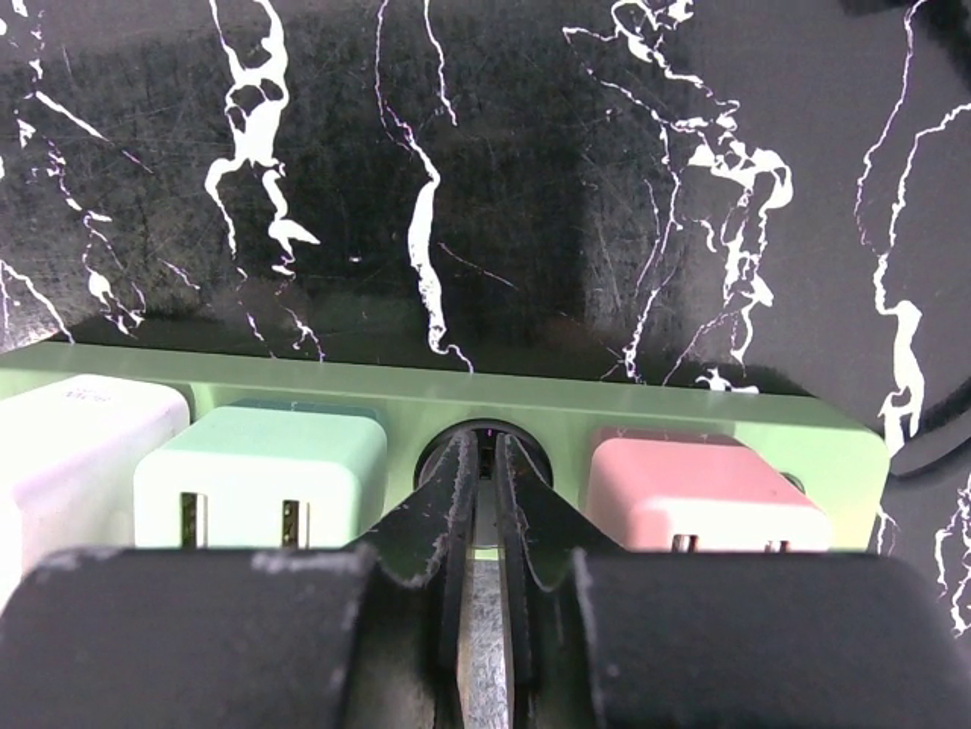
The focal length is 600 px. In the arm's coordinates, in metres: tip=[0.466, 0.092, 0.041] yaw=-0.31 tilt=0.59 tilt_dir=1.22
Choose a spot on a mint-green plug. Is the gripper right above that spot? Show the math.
Mint-green plug: at (258, 473)
Spot straight below the gripper: (484, 448)
Error right in the image ≈ -0.040 m
Error up in the image ≈ 0.014 m, after correcting for the viewing angle (in raw pixels, the point is below the landing spot)
Image right, in the arm's axes = (cos(yaw), sin(yaw)) = (cos(-0.31), sin(-0.31)) = (0.952, -0.305)
Image up, in the arm's axes = (-sin(yaw), cos(yaw)) = (0.305, 0.952)
Move = error right · image right + error up · image up = -0.040 · (0.952, -0.305) + 0.014 · (0.305, 0.952) = (-0.034, 0.026) m
New position = tip + move = (0.466, 0.092) + (-0.034, 0.026) = (0.432, 0.118) m
Distance to move = √((-0.034)² + 0.026²) = 0.043 m
Lined up (within 0.02 m)? 0.043 ≥ 0.02, so no
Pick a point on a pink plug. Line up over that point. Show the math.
Pink plug: at (706, 486)
Spot straight below the gripper: (484, 448)
Error right in the image ≈ 0.044 m
Error up in the image ≈ 0.005 m, after correcting for the viewing angle (in raw pixels, the point is below the landing spot)
Image right, in the arm's axes = (cos(yaw), sin(yaw)) = (cos(-0.31), sin(-0.31)) = (0.952, -0.305)
Image up, in the arm's axes = (-sin(yaw), cos(yaw)) = (0.305, 0.952)
Move = error right · image right + error up · image up = 0.044 · (0.952, -0.305) + 0.005 · (0.305, 0.952) = (0.043, -0.009) m
New position = tip + move = (0.466, 0.092) + (0.043, -0.009) = (0.509, 0.083) m
Distance to move = √(0.043² + (-0.009)²) = 0.044 m
Lined up already (within 0.02 m)? 0.044 ≥ 0.02, so no
